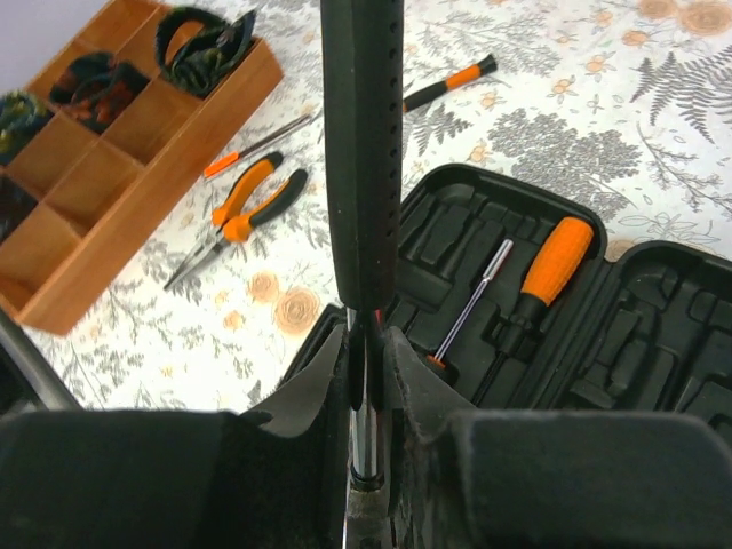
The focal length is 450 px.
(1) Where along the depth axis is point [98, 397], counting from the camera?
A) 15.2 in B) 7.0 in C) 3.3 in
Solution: A)
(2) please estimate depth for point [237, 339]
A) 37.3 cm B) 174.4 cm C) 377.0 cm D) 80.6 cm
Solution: A)
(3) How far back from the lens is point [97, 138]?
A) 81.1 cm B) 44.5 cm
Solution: B)
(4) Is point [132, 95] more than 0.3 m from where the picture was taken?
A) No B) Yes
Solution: B)
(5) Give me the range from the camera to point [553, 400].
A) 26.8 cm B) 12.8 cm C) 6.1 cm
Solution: A)
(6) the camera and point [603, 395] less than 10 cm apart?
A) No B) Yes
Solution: A)
